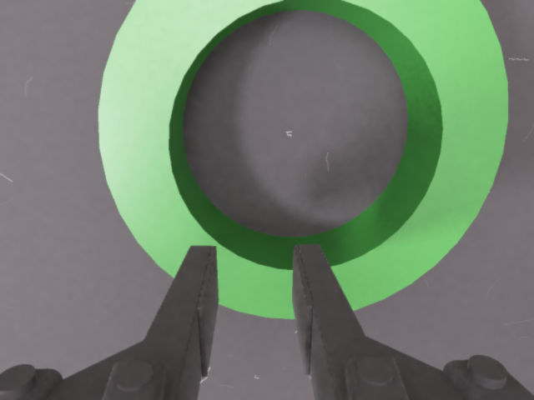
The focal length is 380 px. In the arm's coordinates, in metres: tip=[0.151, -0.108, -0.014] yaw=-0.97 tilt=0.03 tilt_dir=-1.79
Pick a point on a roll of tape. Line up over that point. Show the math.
Roll of tape: at (361, 250)
Where the gripper would land: (252, 210)
Gap right in the image: about 0.034 m
Gap up in the image: about -0.007 m
Image right, in the arm's axes = (cos(yaw), sin(yaw)) = (cos(-0.97), sin(-0.97)) = (0.565, -0.825)
Image up, in the arm's axes = (-sin(yaw), cos(yaw)) = (0.825, 0.565)
Move = gap right * image right + gap up * image up = 0.034 * (0.565, -0.825) + (-0.007) * (0.825, 0.565) = (0.013, -0.032) m
Goal = tip + move = (0.151, -0.108) + (0.013, -0.032) = (0.164, -0.140) m
Distance to move = sqrt(0.013^2 + (-0.032)^2) = 0.035 m
Lined up to begin with (within 0.02 m)? 0.035 >= 0.02, so no
